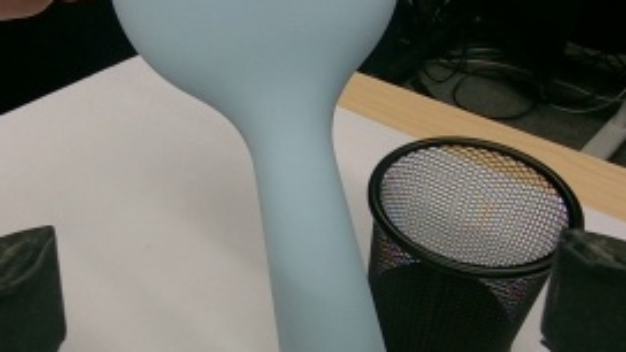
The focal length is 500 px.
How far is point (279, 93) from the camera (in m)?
0.12
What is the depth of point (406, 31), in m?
1.82
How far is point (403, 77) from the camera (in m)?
1.77
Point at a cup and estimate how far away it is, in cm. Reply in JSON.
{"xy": [472, 205], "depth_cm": 26.8}
